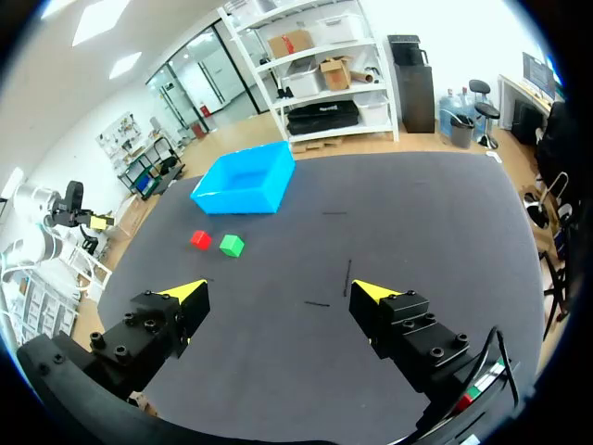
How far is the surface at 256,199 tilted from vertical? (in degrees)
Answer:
2 degrees
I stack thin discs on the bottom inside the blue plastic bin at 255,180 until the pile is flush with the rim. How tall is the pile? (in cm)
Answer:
7.1 centimeters
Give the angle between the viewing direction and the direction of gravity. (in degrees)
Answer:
43 degrees
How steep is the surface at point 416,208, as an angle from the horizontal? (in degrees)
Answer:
0 degrees
